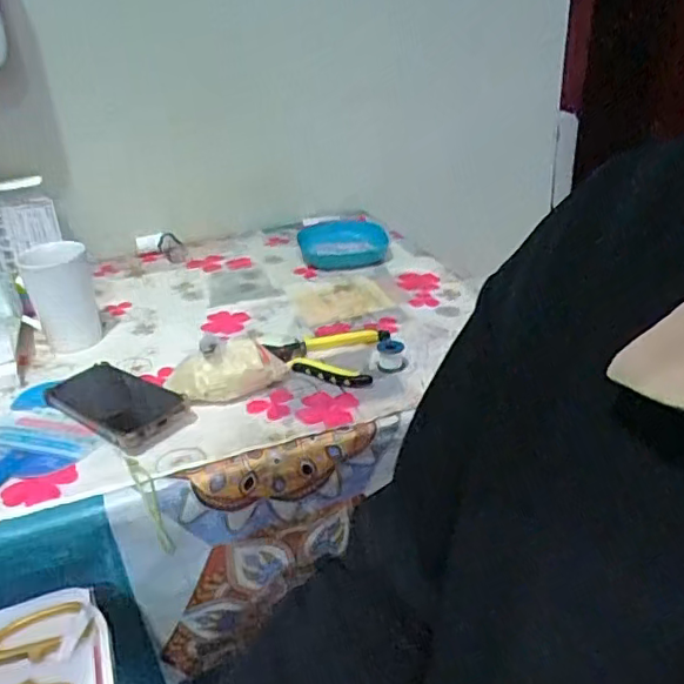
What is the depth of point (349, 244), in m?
1.02
